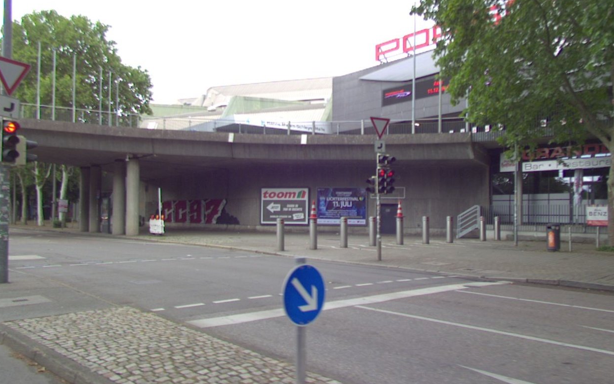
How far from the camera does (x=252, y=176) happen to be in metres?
37.7

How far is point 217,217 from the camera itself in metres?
41.3

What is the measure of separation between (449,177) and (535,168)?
660 cm

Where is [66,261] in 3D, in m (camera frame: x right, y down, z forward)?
(-7.73, 2.17, 16.00)

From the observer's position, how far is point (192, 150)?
32.3 metres

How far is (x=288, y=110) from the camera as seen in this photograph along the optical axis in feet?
220

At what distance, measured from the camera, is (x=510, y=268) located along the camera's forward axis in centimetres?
1421

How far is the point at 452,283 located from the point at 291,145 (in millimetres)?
21379

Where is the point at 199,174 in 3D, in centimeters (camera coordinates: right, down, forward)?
(-949, -149, 4393)

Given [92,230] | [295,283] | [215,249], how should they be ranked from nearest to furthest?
[295,283]
[215,249]
[92,230]

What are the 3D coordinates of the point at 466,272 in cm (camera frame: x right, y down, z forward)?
(448, 219, 1378)

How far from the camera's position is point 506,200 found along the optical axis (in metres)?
32.5

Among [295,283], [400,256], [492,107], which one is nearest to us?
[295,283]

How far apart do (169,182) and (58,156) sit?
14.8 meters

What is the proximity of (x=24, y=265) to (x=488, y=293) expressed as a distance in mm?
12678

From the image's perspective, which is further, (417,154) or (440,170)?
(440,170)

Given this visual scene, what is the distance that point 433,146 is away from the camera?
2958 centimetres

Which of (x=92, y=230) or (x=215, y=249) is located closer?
(x=215, y=249)

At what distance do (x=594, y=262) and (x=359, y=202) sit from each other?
823 inches

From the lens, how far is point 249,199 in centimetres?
3793

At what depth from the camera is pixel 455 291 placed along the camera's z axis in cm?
985

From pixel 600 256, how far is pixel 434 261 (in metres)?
5.62

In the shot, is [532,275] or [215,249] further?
[215,249]
